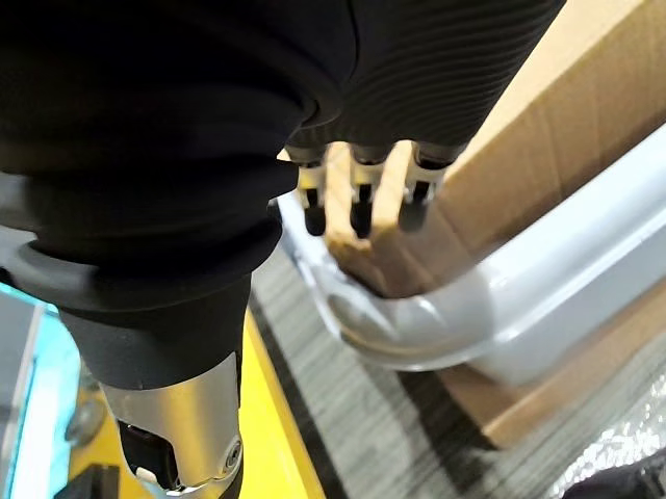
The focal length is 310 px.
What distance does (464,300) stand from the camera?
13.8cm

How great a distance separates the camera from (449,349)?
140 mm

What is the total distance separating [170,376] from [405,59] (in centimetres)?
8.1

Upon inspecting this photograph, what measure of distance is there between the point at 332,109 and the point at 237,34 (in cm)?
2.6

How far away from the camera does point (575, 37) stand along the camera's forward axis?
0.140 m

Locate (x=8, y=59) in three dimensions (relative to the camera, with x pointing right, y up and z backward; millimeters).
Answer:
(-36, 23, -33)

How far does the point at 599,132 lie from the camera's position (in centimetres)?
16.7

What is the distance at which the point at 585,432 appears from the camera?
444mm

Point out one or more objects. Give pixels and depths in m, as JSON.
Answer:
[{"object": "cardboard box", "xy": [584, 124], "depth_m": 0.162}]

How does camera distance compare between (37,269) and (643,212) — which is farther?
(643,212)

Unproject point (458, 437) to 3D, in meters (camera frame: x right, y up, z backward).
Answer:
(0.208, -0.283, -0.511)

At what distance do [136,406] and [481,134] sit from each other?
0.170m

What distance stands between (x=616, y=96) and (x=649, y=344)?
1.576 ft

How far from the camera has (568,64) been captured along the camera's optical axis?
0.141 metres

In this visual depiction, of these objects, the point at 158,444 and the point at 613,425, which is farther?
the point at 613,425

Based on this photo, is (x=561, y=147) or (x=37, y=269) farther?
(x=561, y=147)

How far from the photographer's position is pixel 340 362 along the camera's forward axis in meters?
0.675

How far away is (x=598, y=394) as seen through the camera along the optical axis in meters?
0.457
